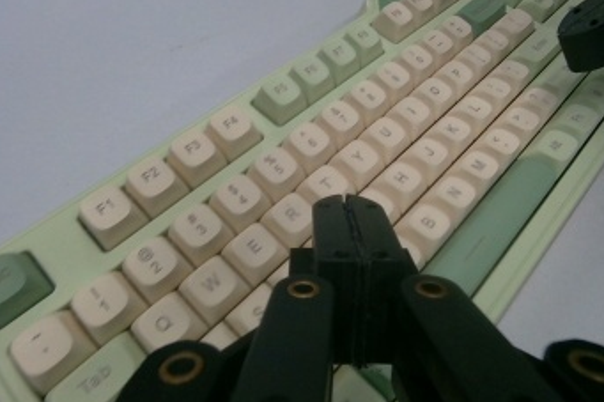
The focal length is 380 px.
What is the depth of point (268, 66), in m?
0.234
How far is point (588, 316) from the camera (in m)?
0.154
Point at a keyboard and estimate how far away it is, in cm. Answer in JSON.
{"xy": [431, 115], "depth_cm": 17.5}
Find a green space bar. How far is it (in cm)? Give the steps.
Pixel: (468, 255)
Edges: (477, 208), (514, 238)
Apparent size = sqrt((514 - 477)^2 + (238 - 208)^2) = 48 px
Actual size: about 1.7 cm
Distance = focal length * actual size / apparent size = 380 * 1.7 / 48 = 13.5 cm
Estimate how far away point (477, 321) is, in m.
0.060
